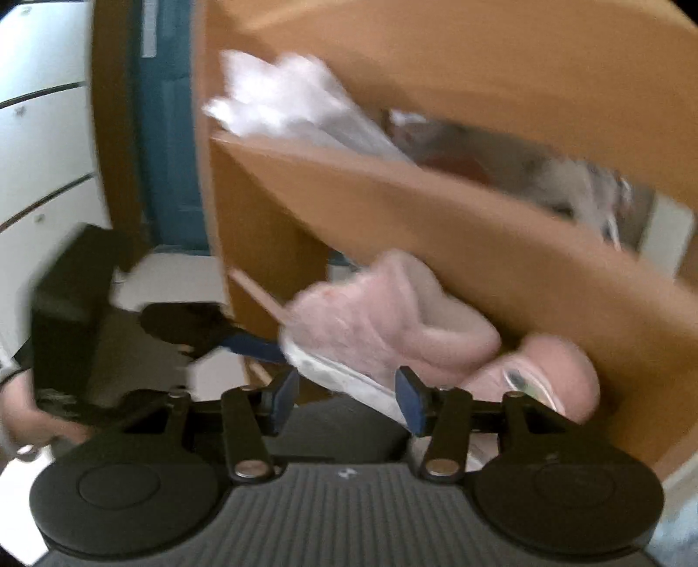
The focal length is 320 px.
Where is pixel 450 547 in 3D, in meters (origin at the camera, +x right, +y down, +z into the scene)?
(0.015, 0.036, 0.035)

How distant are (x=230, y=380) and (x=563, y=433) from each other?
724 millimetres

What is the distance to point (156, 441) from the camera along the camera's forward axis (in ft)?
0.188

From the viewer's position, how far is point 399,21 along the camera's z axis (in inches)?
5.51

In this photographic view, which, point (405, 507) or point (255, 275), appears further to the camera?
point (255, 275)

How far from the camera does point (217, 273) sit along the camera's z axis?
106.2cm

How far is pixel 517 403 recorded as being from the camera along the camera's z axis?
3.27 inches

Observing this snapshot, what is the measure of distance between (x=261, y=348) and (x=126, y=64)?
125.2 centimetres

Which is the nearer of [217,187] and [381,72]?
[381,72]

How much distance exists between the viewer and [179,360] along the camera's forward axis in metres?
0.180

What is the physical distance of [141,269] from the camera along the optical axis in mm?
1072

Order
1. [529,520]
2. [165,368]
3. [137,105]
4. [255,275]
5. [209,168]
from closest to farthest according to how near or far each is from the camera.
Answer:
[529,520] < [165,368] < [209,168] < [255,275] < [137,105]

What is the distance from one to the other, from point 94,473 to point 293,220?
362mm

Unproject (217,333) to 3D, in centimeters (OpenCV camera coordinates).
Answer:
(-9.4, 2.6, 22.1)

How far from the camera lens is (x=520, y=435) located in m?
0.063

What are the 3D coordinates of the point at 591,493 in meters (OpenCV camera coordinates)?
(0.043, 0.035, 0.037)

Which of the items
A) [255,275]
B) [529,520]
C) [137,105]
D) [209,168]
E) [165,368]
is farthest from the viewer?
[137,105]

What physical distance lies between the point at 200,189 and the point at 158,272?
342mm

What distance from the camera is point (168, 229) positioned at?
1141mm

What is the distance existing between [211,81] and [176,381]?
25.9 cm

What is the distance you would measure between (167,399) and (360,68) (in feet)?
0.770

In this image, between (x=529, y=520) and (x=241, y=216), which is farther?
(x=241, y=216)

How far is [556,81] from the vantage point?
0.113 meters
